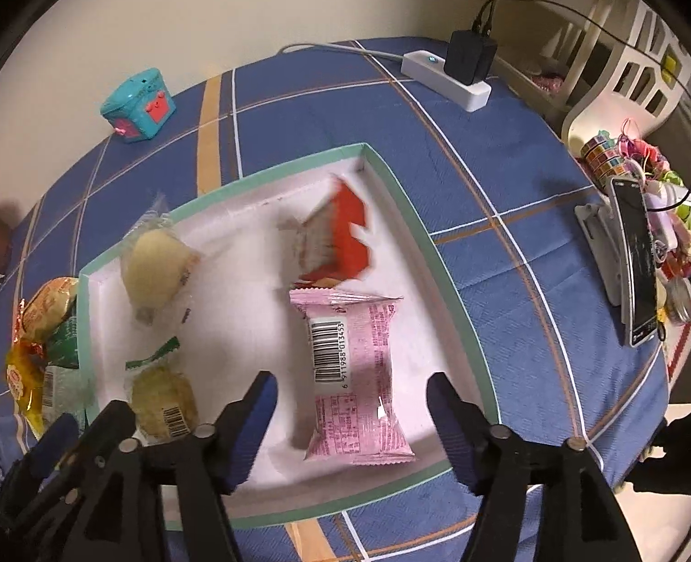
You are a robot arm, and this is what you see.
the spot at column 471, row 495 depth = 5.4 inches.
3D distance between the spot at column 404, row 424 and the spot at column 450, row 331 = 2.6 inches.
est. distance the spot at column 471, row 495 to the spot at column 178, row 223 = 11.9 inches.
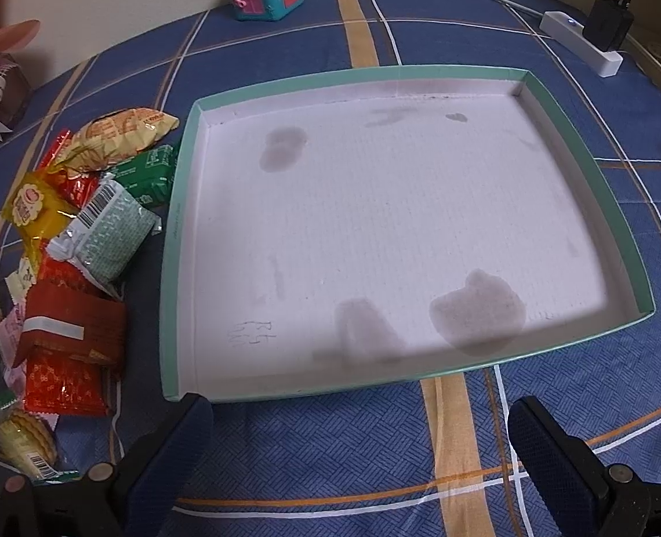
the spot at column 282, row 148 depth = 10.1 inches.
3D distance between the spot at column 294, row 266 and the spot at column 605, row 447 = 8.9 inches.
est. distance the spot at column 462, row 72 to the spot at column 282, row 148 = 6.4 inches.
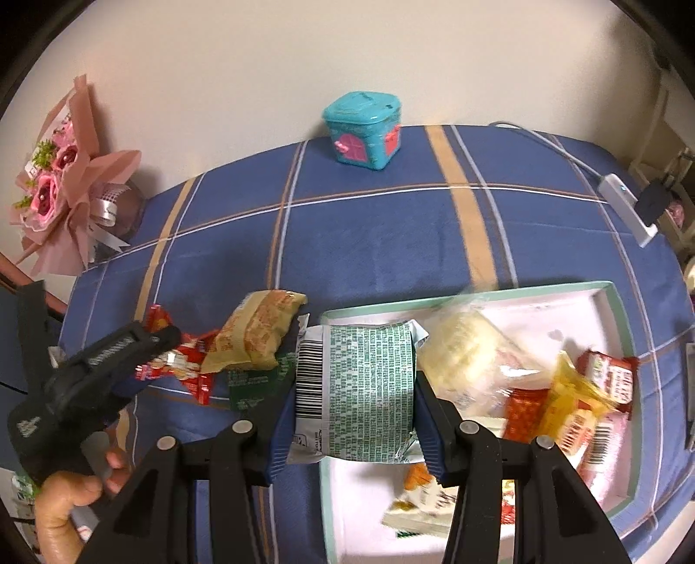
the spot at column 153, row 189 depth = 15.9 inches.
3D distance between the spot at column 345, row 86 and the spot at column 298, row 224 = 8.9 inches.
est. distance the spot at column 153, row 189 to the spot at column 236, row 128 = 9.5 inches.
